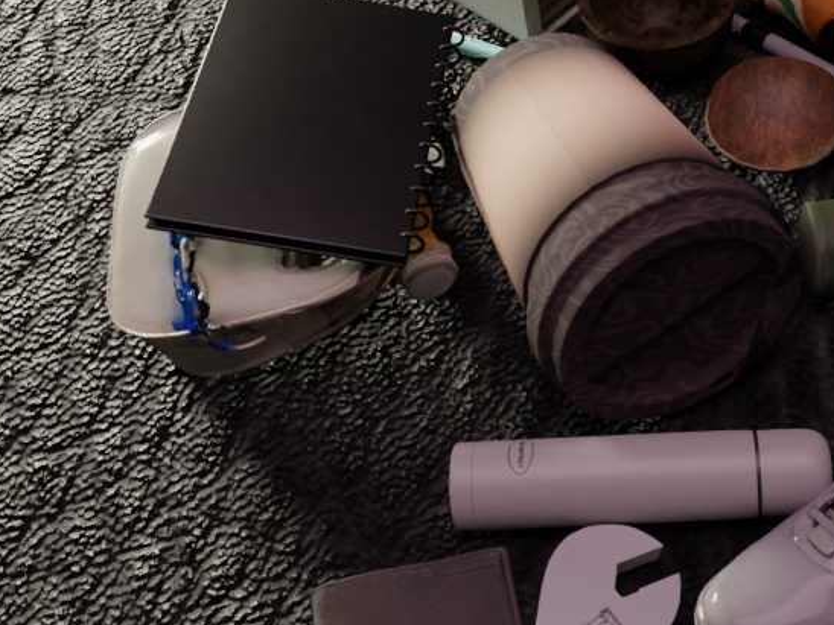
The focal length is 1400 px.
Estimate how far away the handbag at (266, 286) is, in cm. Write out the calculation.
Opposite edges: (135, 137), (365, 310)
True span parallel to the image plane ~ 19.1 cm
Span in pixels = sqrt((365 - 135)**2 + (310 - 137)**2) = 288 px
Distance = focal length * true span / span in pixels = 1400 * 19.1 / 288 = 92.8 cm
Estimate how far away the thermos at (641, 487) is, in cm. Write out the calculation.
Opposite edges: (448, 487), (832, 470)
True span parallel to the image plane ~ 22.9 cm
Span in pixels = sqrt((832 - 448)**2 + (487 - 470)**2) = 384 px
Distance = focal length * true span / span in pixels = 1400 * 22.9 / 384 = 83.5 cm
